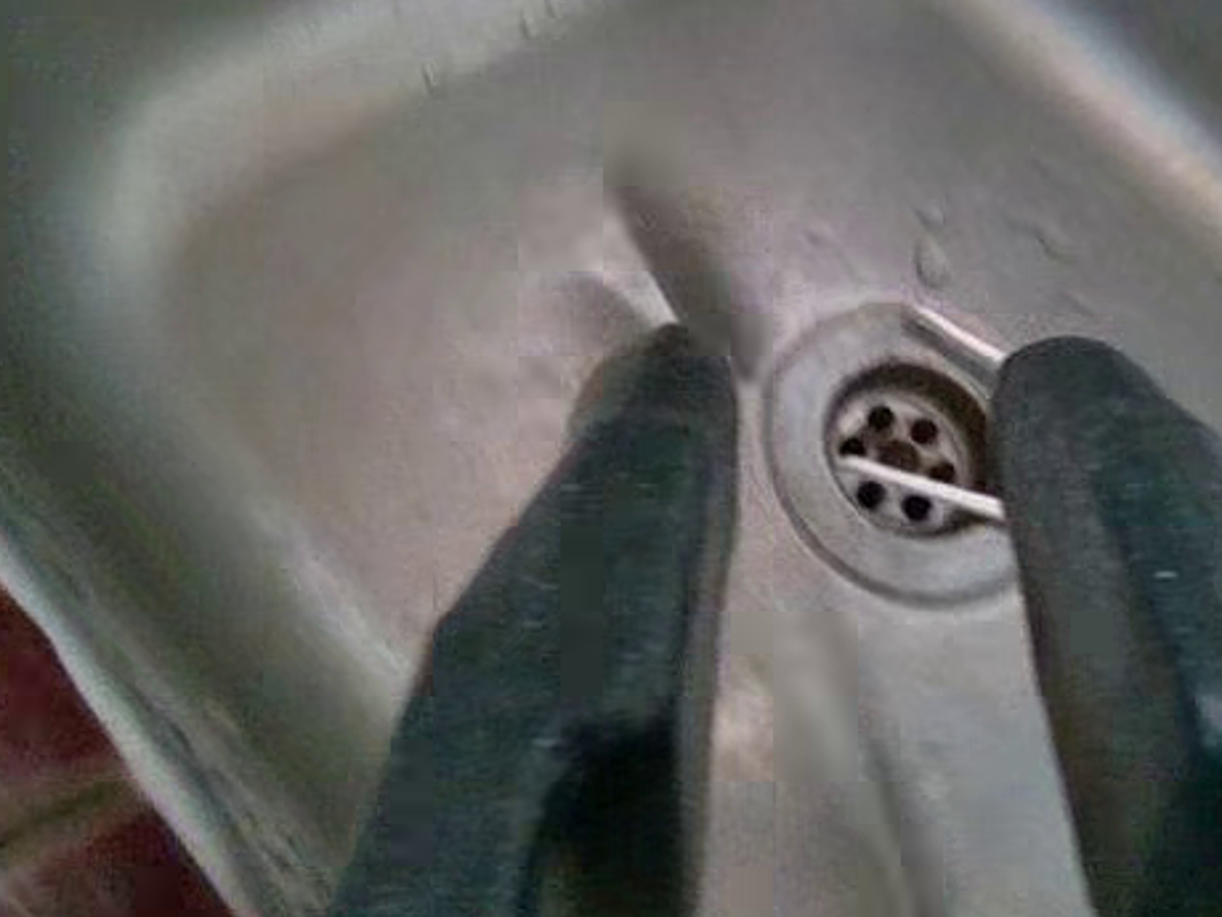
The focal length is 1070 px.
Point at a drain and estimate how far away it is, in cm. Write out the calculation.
Pixel: (864, 392)
Opposite edges: (864, 310), (900, 597)
Size in the image = √((900 - 864)² + (597 - 310)²) = 289 px
Real size ≈ 7.6 cm
Distance from the camera = focal length × real size / size in the image = 1070 × 7.6 / 289 = 28.1 cm
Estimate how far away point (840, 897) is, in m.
0.229
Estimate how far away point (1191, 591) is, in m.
0.062
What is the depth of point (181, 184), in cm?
25.9
